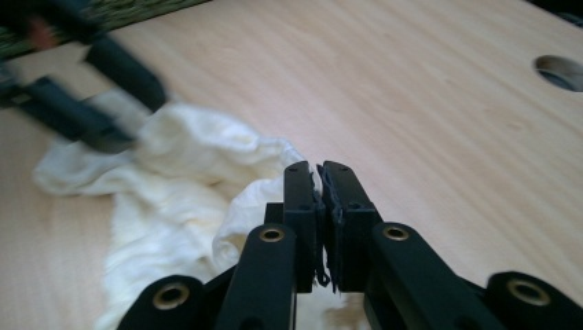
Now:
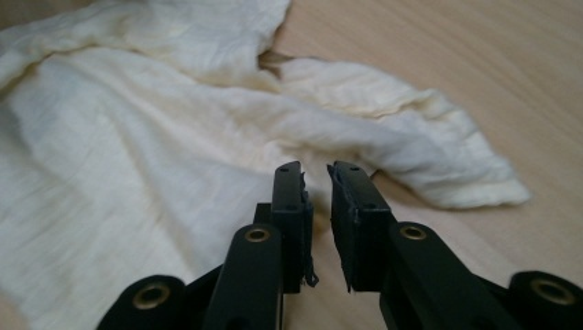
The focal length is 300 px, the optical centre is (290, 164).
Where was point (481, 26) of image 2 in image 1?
[536, 212]
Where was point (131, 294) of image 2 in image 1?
on the gripper
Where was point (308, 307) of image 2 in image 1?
out of view
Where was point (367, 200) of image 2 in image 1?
on the gripper
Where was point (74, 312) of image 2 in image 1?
out of view
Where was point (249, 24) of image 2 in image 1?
hidden
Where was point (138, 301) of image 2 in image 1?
on the gripper
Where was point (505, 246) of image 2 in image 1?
out of view
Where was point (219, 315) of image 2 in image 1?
on the gripper
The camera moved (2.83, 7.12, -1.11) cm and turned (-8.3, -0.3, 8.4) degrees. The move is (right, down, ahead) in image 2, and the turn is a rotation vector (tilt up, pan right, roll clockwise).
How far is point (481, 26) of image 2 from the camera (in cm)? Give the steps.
Same point in image 1: (536, 212)
Lens distortion: small
Without the rotation = (536, 212) rotated by (8.3, 0.3, -8.4) degrees = (539, 132)
Shift in y = 132 - 26 = 106 px
Pixels from centre = 132 - 164 = -32 px
Depth = (focal length * move down - pixels from centre * move ahead) / shift = (300 * 7.12 - (-32) * (-1.11)) / 106 = (2136 - 35.52) / 106 = 2100.48 / 106 = 19.8 cm
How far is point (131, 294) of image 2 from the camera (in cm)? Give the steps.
Same point in image 1: it moves with the camera, so can't triangulate
Depth by eye: about 5.7 cm
